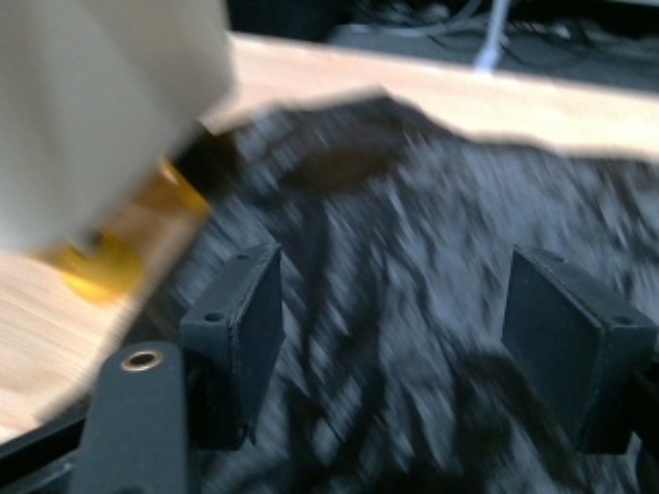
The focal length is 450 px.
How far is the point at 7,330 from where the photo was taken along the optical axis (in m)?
0.235

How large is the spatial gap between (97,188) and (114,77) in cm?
4.1

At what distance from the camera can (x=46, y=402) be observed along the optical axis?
8.16 inches

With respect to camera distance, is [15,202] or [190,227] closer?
[15,202]

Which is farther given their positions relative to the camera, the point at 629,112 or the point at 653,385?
the point at 629,112

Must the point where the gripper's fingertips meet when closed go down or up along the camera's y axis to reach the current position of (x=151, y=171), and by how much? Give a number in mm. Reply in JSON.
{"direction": "up", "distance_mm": 38}

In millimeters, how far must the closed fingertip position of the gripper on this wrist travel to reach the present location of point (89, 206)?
122

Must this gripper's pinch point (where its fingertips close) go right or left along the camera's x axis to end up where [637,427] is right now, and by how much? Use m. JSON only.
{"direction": "right", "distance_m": 0.032}

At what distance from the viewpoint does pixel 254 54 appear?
0.410m

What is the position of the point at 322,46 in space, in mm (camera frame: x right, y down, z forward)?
(-26, -792, 1762)

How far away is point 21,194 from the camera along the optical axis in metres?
0.151

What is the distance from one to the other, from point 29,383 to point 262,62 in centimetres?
30.3

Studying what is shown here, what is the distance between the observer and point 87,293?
9.37 inches

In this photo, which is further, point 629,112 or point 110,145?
point 629,112

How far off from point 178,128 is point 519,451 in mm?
192

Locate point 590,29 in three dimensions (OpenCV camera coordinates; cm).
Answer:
(102.1, -85.3, 168.2)

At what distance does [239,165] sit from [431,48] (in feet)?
5.493

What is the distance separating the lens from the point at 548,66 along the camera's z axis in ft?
5.081

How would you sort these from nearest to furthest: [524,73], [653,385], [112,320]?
[653,385] < [112,320] < [524,73]

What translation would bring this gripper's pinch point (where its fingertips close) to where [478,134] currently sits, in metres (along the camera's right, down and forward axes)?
(0.089, -0.085, 0.195)

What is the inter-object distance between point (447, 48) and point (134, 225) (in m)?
1.688

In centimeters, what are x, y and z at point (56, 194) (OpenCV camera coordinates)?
(-9.4, -1.8, 15.9)

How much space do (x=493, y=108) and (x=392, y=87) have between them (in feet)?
0.266

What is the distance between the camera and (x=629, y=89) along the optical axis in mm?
1424

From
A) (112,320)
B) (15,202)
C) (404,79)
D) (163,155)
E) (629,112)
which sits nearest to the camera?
(15,202)

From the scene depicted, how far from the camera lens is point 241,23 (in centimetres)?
150.4

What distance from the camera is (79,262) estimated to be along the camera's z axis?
8.92 inches
